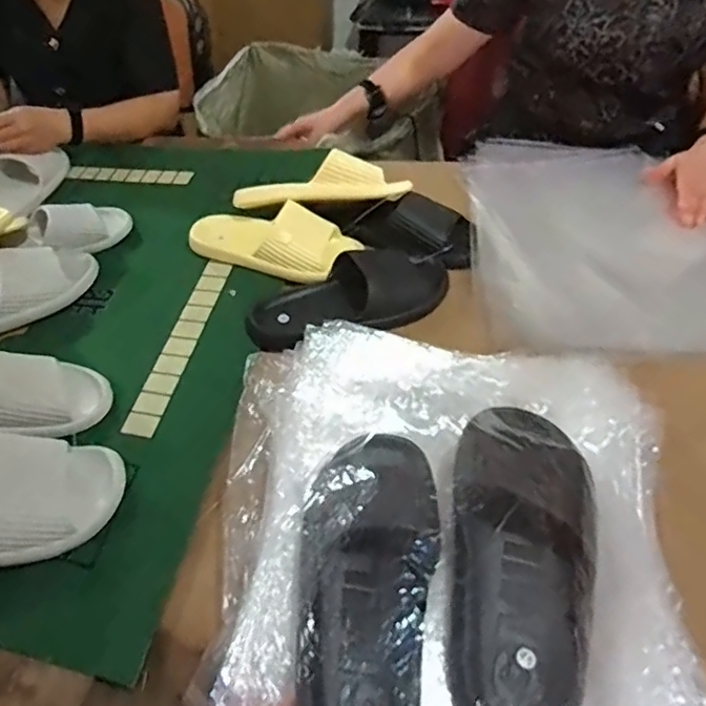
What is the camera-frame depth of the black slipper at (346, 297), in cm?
77.0
